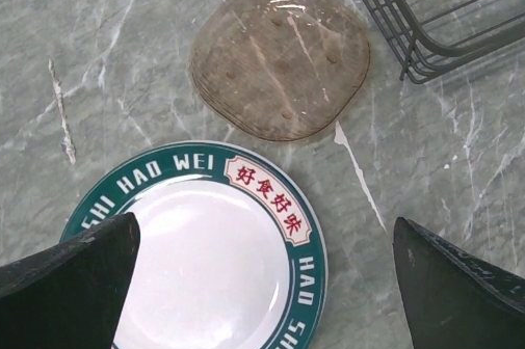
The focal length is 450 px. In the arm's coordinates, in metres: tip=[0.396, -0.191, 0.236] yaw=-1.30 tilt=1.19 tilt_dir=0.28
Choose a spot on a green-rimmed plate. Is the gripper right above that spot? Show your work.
Green-rimmed plate: pixel (224, 301)
Spot straight below the gripper: (282, 274)
Error right in the image ~ -0.044 m
Error up in the image ~ -0.021 m
Image right, in the arm's axes = (cos(yaw), sin(yaw)) = (cos(-1.30), sin(-1.30)) = (0.267, -0.964)
Image up, in the arm's axes = (-sin(yaw), cos(yaw)) = (0.964, 0.267)
Move = error right * image right + error up * image up = -0.044 * (0.267, -0.964) + (-0.021) * (0.964, 0.267) = (-0.032, 0.037) m
Target = tip + move = (0.396, -0.191) + (-0.032, 0.037) = (0.364, -0.154) m
Distance to move = sqrt((-0.032)**2 + 0.037**2) = 0.049 m
Lined up (within 0.02 m)? 0.049 >= 0.02, so no
